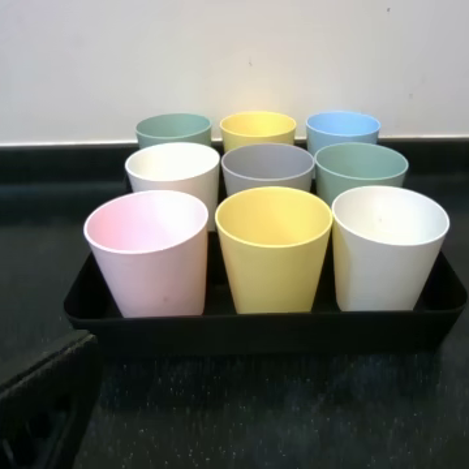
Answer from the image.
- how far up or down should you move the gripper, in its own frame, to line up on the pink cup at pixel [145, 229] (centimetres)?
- The up/down offset of the pink cup at pixel [145, 229] from the tool axis, in the tool frame, is 5.7 centimetres down.
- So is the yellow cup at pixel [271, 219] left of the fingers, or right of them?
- To bring the tool in line with the yellow cup at pixel [271, 219], nudge it left.
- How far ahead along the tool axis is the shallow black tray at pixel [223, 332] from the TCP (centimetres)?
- The forward distance from the fingertips along the gripper's axis to the shallow black tray at pixel [223, 332] is 14.6 centimetres.
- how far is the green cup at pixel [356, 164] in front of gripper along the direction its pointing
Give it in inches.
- The forward distance from the fingertips along the gripper's axis to the green cup at pixel [356, 164] is 12.6 inches.
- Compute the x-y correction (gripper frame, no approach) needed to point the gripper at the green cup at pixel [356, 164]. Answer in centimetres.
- The in-plane displacement from the gripper axis to the green cup at pixel [356, 164] amounts to 5.2 centimetres to the right and 4.4 centimetres down.
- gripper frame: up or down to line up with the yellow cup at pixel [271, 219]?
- In the gripper's frame, pointing straight at the yellow cup at pixel [271, 219] requires the gripper to move down.
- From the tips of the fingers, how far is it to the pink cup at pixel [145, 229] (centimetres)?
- The Euclidean distance from the gripper fingertips to the pink cup at pixel [145, 229] is 22.9 centimetres.
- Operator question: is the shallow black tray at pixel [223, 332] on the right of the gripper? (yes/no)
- No
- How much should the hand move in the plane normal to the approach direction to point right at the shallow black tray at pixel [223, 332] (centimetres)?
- The sideways and vertical offset from the gripper's axis to the shallow black tray at pixel [223, 332] is 4.6 centimetres to the left and 10.7 centimetres down.
